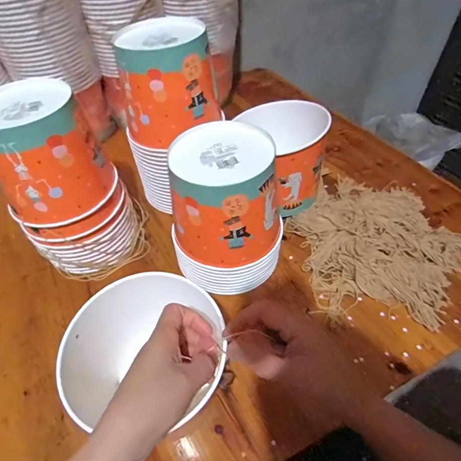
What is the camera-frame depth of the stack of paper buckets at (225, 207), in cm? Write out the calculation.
Opposite edges: (221, 121), (232, 295)
Real size across the line of sight ≈ 25.0 cm
Size in pixels = √((232 - 221)² + (295 - 121)²) = 174 px
Focal length ≈ 330 px
Distance from the camera = focal length × real size / size in pixels = 330 × 25.0 / 174 = 47.4 cm
